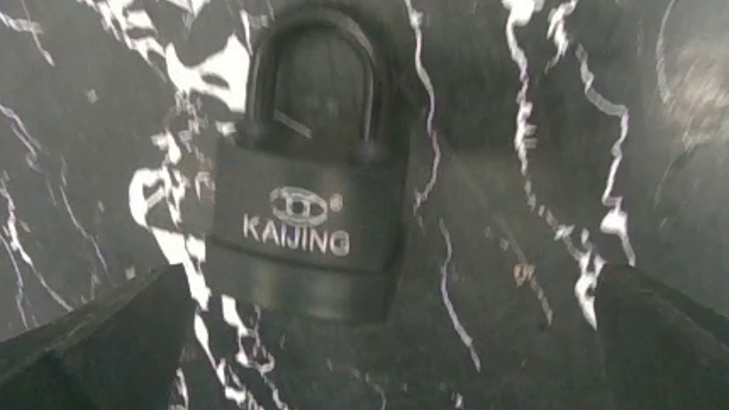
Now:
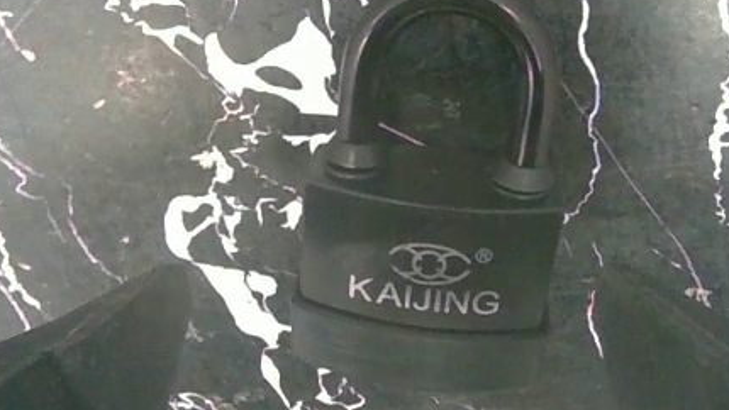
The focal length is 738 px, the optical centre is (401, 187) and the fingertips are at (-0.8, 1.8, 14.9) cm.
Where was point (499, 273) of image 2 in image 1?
[348, 217]
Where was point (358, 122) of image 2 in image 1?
[260, 105]
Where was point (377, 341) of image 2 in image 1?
[262, 274]
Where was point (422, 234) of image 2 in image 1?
[294, 181]
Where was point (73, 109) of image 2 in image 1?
[74, 99]
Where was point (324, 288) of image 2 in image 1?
[226, 227]
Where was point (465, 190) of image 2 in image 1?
[326, 152]
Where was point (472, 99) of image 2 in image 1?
[346, 102]
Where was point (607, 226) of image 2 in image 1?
[450, 209]
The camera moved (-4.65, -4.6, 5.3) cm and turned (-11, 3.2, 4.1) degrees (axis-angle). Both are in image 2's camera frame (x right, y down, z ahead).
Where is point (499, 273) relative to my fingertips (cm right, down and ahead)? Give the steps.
Match in image 1: (348, 217)
Lens distortion: small
Corrected for the turn = (348, 217) rotated by (11, -3.2, -4.1) degrees = (303, 80)
Disparity in x = 303 − 499 = -196 px
Pixels from centre = 303 − 401 = -98 px
Depth = (focal length × move right − pixels from centre × move ahead) / disparity = (738 × (-4.65) − (-98) × 5.3) / (-196) = (-3431.7 − (-519.4)) / (-196) = -2912.3 / (-196) = 14.9 cm
Right of the camera = (x − centre x) × depth / focal length = (499 − 401) × 14.9 / 738 = 2.0 cm
Down from the camera = (y − centre y) × depth / focal length = (273 − 187) × 14.9 / 738 = 1.7 cm
From the fingertips = (right, down, depth) − fingertips = (2.0, 1.7, 14.9) − (-0.8, 1.8, 14.9) = (2.8, -0.1, 0.0) cm
Would closing now pinch that exact spot? maybe
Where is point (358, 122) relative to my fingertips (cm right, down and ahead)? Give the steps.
Match in image 1: (260, 105)
Lens distortion: small
Corrected for the turn = (260, 105) rotated by (11, -3.2, -4.1) degrees = (199, -33)
Disparity in x = 199 − 358 = -159 px
Pixels from centre = 199 − 401 = -202 px
Depth = (focal length × move right − pixels from centre × move ahead) / disparity = (738 × (-4.65) − (-202) × 5.3) / (-159) = (-3431.7 − (-1070.6)) / (-159) = -2361.1 / (-159) = 14.8 cm
Right of the camera = (x − centre x) × depth / focal length = (358 − 401) × 14.8 / 738 = -0.9 cm
Down from the camera = (y − centre y) × depth / focal length = (122 − 187) × 14.8 / 738 = -1.3 cm
From the fingertips = (right, down, depth) − fingertips = (-0.9, -1.3, 14.8) − (-0.8, 1.8, 14.9) = (-0.1, -3.1, -0.1) cm
Would closing now pinch that exact spot? no
